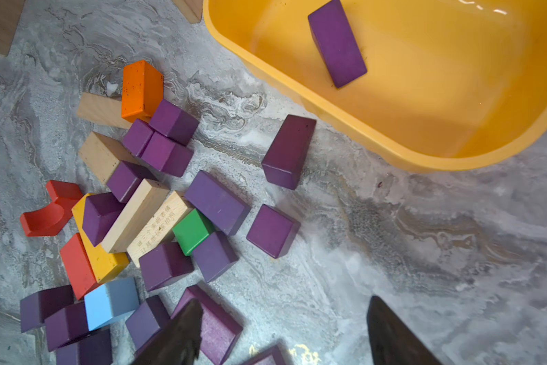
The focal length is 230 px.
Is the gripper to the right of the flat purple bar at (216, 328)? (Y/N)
Y.
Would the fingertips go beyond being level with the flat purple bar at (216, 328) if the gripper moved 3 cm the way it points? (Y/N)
N.
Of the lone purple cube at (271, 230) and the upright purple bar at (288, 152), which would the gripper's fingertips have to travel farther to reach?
The upright purple bar.
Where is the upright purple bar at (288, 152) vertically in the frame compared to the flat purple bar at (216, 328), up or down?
Up.
